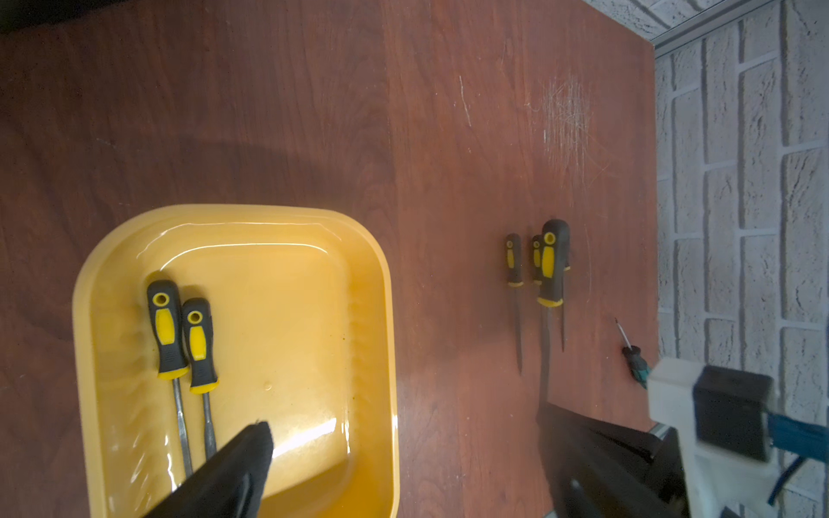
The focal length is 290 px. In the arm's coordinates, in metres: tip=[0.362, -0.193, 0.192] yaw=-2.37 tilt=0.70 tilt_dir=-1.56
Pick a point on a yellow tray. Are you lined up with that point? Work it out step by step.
Yellow tray: at (289, 270)
Spot straight below the gripper: (305, 332)
Error right in the picture ≈ -0.013 m
Error up in the picture ≈ 0.049 m
Picture right, in the arm's axes = (cos(yaw), sin(yaw)) = (cos(-2.37), sin(-2.37)) = (-0.717, -0.697)
Picture up, in the arm's axes = (-sin(yaw), cos(yaw)) = (0.697, -0.717)
Move = error right * picture right + error up * picture up = -0.013 * (-0.717, -0.697) + 0.049 * (0.697, -0.717) = (0.043, -0.026) m
Target = tip + move = (0.362, -0.193) + (0.043, -0.026) = (0.405, -0.219) m
Distance to move = sqrt(0.043^2 + (-0.026)^2) = 0.050 m
Lined up (within 0.02 m)? 0.050 >= 0.02, so no
